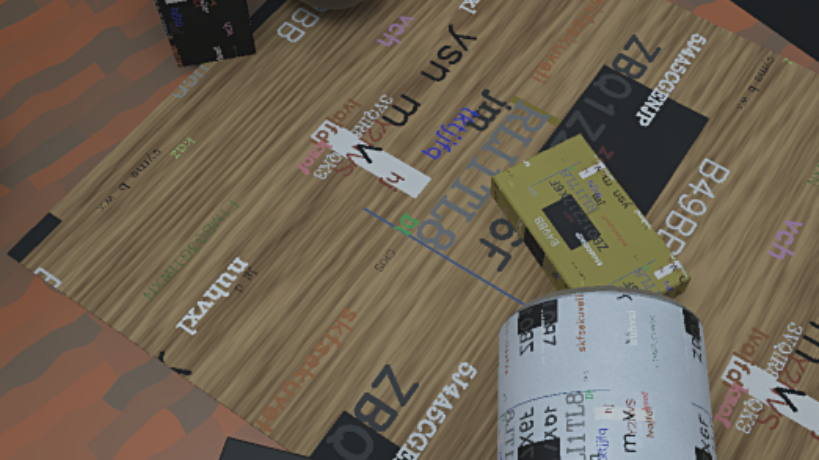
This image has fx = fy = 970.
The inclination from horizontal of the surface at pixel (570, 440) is 25 degrees.
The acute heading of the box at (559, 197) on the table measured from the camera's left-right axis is 61 degrees.
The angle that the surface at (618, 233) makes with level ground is 0 degrees.
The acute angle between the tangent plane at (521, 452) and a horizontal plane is 56 degrees.
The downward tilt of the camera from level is 61 degrees.
